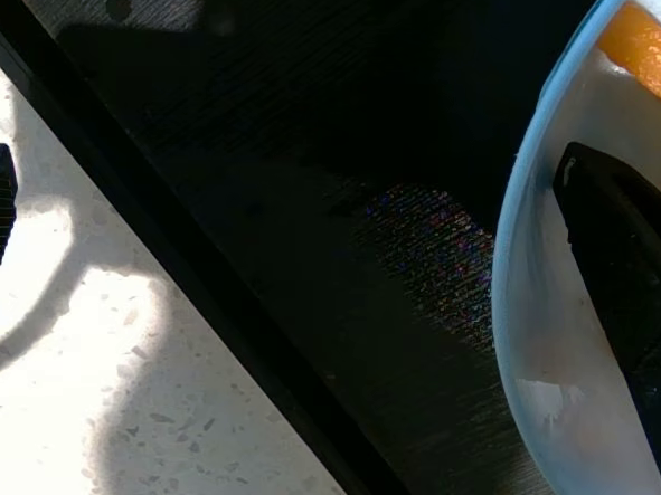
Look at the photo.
the surface at [447, 215] depth from viewpoint: 6 inches
closer one (the surface at [75, 421], the surface at [392, 189]): the surface at [392, 189]
lens-to-surface at [460, 422] distance: 7 inches
viewer distance to the surface at [349, 302]: 6 inches
the surface at [526, 489] depth: 7 inches
